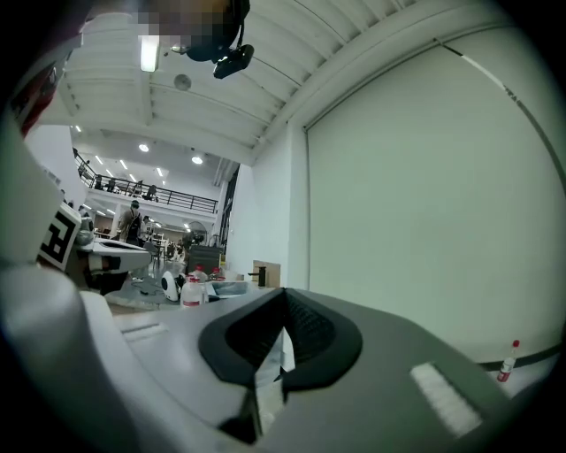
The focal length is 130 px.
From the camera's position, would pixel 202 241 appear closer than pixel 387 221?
No

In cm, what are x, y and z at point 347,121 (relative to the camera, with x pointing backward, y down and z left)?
(-93.9, -90.8, -54.9)

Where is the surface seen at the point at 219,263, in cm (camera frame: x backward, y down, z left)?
(-202.1, 62.8, 106.2)

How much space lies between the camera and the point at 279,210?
1.243 metres

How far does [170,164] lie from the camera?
4.805m

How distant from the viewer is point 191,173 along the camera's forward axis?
18.951 feet

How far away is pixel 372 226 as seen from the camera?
70.2cm

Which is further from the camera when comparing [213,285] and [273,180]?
[273,180]

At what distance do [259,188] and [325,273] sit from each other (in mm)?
1403

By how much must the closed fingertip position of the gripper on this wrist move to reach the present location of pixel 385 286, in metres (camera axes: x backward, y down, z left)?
(-0.470, 0.274, -0.542)

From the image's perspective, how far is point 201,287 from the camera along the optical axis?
1313 millimetres

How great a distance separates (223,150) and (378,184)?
2.279 metres

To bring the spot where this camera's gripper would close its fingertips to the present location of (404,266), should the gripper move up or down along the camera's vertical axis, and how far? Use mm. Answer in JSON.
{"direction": "down", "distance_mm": 156}

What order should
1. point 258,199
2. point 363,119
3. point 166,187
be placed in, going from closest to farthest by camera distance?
point 363,119 → point 258,199 → point 166,187

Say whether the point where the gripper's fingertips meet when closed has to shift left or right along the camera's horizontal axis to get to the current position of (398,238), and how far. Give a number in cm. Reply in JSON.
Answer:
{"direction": "right", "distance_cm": 59.8}

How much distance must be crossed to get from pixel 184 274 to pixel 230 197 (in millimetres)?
4314

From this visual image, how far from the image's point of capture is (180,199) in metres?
5.597

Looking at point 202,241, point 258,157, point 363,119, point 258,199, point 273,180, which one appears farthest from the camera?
point 202,241

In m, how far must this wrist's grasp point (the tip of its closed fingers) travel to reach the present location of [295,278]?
0.965

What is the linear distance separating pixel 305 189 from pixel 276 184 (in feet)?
1.157

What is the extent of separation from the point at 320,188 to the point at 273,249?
690mm

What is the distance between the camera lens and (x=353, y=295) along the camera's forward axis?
2.329 feet

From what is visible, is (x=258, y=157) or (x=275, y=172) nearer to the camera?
(x=275, y=172)

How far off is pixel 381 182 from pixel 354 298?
0.723 metres

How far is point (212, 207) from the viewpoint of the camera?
639.0 centimetres

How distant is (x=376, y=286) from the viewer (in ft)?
2.019

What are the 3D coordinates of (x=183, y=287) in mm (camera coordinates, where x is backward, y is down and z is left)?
(-1267, 743, 1190)
